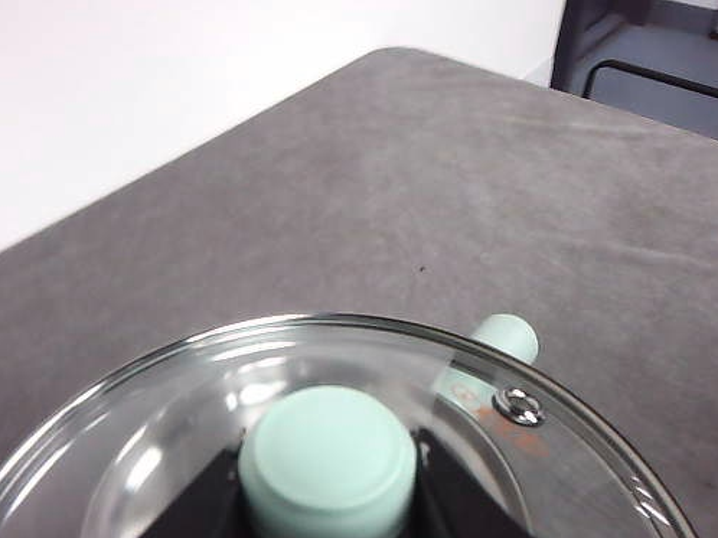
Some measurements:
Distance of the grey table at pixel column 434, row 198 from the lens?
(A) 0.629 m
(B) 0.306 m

(A) 0.629 m

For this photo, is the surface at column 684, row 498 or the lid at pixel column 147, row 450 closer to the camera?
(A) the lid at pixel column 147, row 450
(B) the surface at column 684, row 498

(A) the lid at pixel column 147, row 450

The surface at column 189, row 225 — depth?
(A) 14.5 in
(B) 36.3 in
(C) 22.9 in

(C) 22.9 in

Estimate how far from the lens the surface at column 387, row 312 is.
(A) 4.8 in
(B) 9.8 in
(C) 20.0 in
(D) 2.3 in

(C) 20.0 in

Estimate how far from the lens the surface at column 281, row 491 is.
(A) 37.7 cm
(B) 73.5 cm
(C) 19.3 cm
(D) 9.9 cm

(D) 9.9 cm

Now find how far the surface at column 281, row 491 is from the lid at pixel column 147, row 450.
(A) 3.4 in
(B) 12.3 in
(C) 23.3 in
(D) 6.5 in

(A) 3.4 in

